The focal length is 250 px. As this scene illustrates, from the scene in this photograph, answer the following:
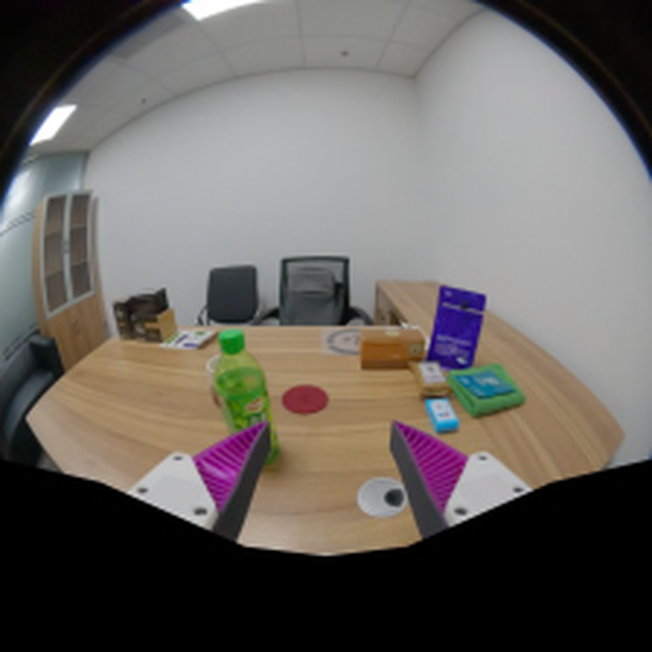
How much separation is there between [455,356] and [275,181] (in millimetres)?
1670

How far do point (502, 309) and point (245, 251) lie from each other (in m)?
1.68

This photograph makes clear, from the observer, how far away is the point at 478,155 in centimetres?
86.2

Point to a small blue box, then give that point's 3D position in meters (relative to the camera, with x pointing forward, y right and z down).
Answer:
(443, 417), at (0.383, 0.199, 0.160)

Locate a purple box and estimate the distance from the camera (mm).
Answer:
(458, 333), 546 mm

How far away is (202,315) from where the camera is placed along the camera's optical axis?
5.804ft

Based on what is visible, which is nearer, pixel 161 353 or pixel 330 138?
pixel 161 353

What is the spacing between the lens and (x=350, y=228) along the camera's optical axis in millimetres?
1731

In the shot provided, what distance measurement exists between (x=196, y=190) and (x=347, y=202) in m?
1.18

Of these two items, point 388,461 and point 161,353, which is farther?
point 161,353

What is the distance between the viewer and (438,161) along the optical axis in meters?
1.32

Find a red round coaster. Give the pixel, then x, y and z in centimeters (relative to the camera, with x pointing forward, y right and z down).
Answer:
(307,400), at (47.7, -4.0, 14.6)

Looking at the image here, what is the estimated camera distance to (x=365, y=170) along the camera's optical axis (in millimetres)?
1582

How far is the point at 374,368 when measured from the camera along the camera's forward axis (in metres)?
0.58

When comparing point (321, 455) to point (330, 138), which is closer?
point (321, 455)

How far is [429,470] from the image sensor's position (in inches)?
3.50

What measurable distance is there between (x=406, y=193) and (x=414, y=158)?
12.43 inches

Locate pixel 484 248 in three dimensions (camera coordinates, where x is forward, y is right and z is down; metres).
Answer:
(1.006, 0.750, -0.362)

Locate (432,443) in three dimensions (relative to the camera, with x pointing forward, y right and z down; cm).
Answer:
(10.8, 5.2, 5.9)

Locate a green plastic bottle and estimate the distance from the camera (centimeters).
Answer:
[237,376], 26.8 centimeters

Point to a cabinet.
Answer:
(71, 269)

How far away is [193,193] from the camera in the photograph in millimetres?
1582

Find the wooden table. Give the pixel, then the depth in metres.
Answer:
(176, 408), 0.427 metres
